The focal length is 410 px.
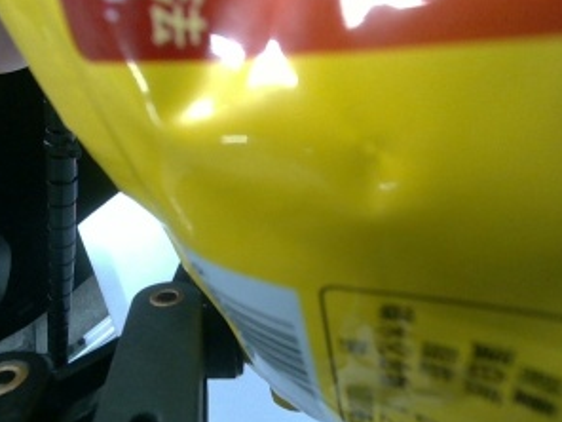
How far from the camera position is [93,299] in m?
1.335

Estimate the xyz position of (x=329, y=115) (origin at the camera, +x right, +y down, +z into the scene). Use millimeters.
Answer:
(6, -11, 48)

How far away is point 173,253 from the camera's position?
12.63 inches

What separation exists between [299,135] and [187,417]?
4.4 centimetres

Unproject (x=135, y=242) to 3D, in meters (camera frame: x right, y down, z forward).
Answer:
(-0.124, 0.027, 0.348)

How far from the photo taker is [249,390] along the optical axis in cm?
22.2

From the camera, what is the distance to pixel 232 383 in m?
0.229

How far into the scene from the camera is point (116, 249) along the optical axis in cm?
35.3

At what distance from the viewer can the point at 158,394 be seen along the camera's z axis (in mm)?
64

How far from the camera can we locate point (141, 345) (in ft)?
0.245

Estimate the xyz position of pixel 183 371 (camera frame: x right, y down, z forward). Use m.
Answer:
(-0.017, 0.027, 0.069)

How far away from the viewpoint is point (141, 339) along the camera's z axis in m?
0.076

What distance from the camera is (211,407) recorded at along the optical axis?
22.4cm
